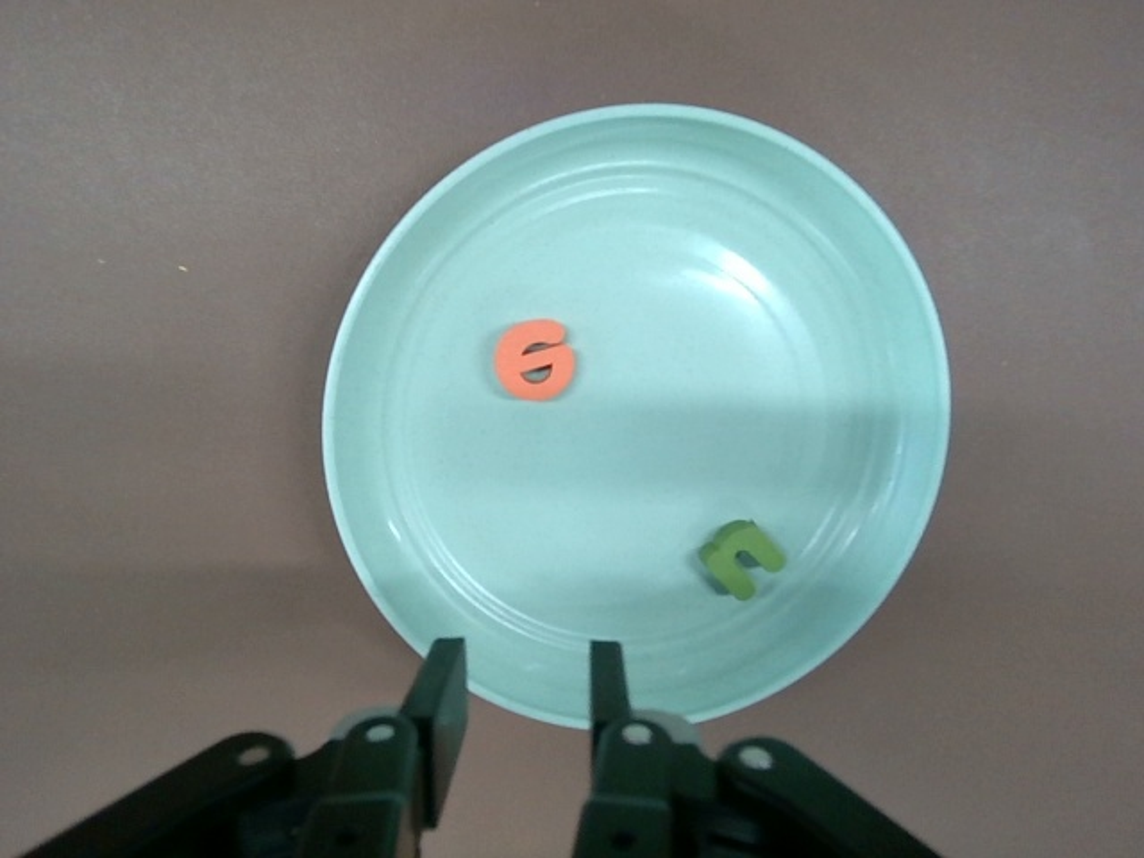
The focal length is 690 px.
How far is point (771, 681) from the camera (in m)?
0.24
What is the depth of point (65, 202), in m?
0.21
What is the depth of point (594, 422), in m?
0.23
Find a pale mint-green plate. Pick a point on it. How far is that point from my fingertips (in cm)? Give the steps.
Where the fingertips would meet: at (530, 683), depth ≈ 16.4 cm
Pale mint-green plate: at (744, 308), depth ≈ 23.0 cm
Forward = object depth - fingertip depth = 23.0 - 16.4 = 6.6 cm
Right of the fingertips ≈ 6.7 cm
Down from the fingertips ≈ -10.1 cm
Distance = √(forward² + right² + down²) = √(6.6² + 6.7² + (-10.1)²) = 13.8 cm
